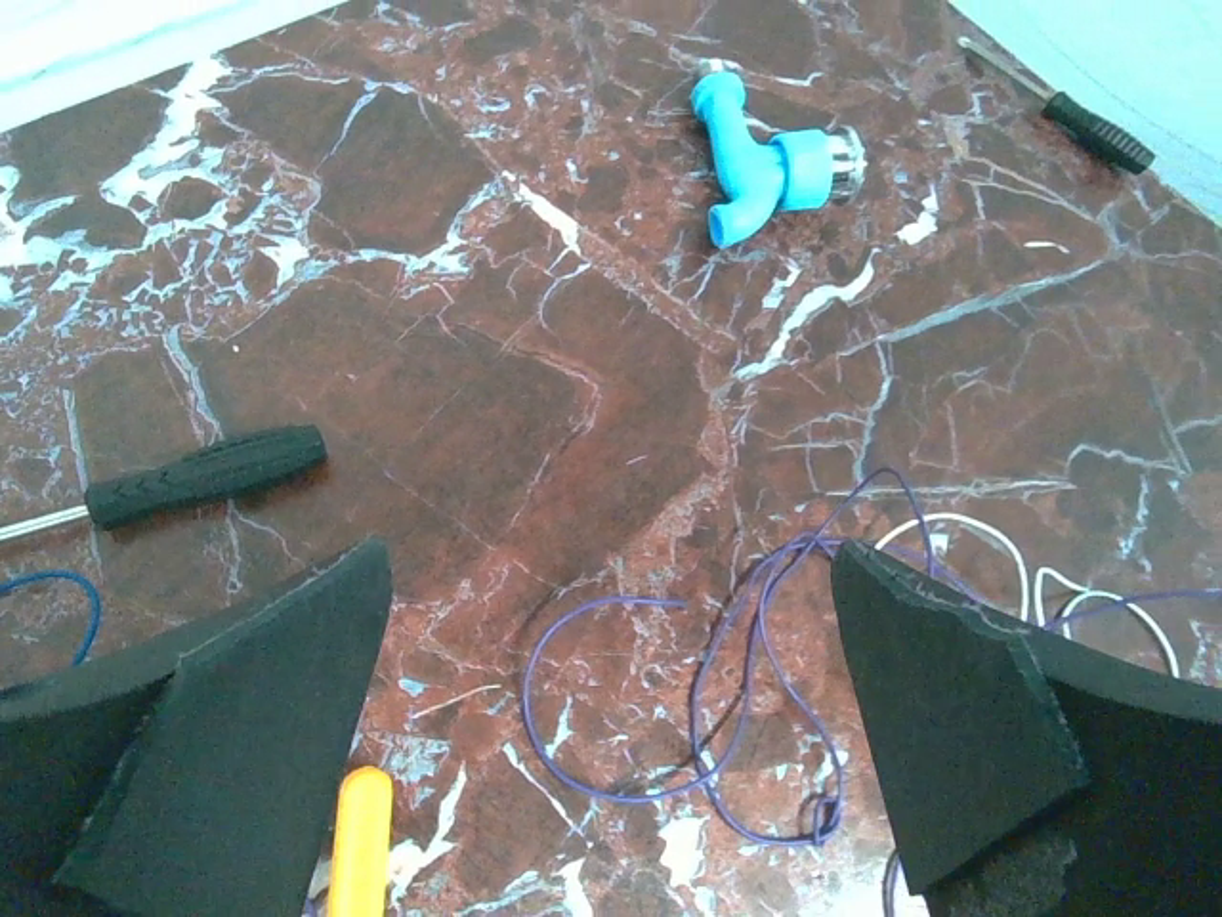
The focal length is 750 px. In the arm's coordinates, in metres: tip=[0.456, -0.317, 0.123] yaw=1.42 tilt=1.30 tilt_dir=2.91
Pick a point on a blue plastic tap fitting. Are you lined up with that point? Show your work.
Blue plastic tap fitting: at (804, 170)
Going straight down, the gripper lands at: (501, 653)
Offset right in the image: about 0.129 m
Offset up in the image: about 0.226 m
Image right, in the arm's axes = (cos(yaw), sin(yaw)) = (cos(1.42), sin(1.42)) = (0.150, 0.989)
Image up, in the arm's axes = (-sin(yaw), cos(yaw)) = (-0.989, 0.150)
Move = offset right * image right + offset up * image up = 0.129 * (0.150, 0.989) + 0.226 * (-0.989, 0.150) = (-0.204, 0.161) m
New position = tip + move = (0.456, -0.317) + (-0.204, 0.161) = (0.252, -0.156) m
Length of the move = sqrt((-0.204)^2 + 0.161^2) = 0.260 m
Lined up (within 0.02 m)? 0.260 >= 0.02, so no
